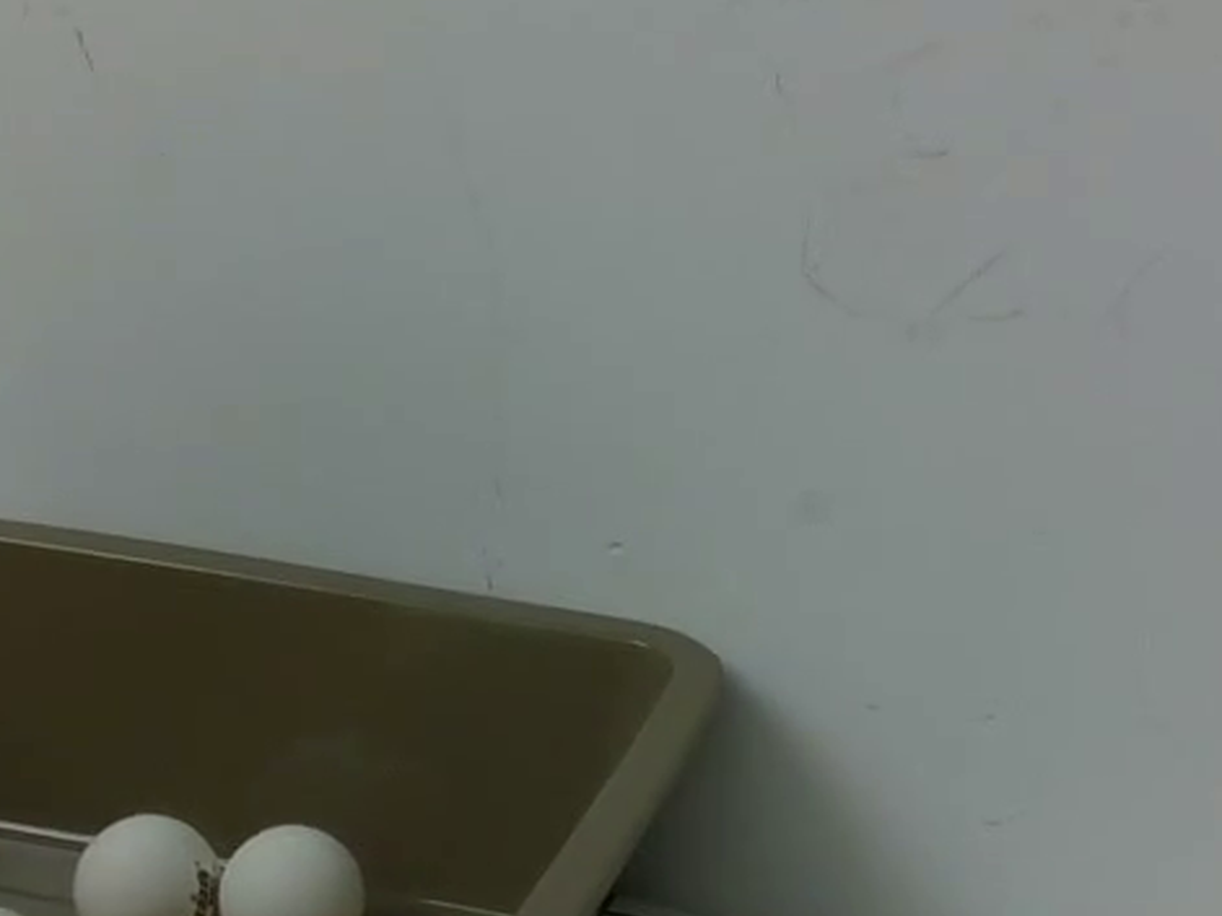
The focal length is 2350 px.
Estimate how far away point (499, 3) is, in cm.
61.7
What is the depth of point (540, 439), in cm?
66.4
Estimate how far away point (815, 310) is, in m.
0.618
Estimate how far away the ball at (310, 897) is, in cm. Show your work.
True size ≈ 3.9 cm
Edges: (219, 897), (364, 897)
Size in the image = 364 - 219 = 145 px
Distance = focal length × true size / size in the image = 2350 × 3.9 / 145 = 63.2 cm
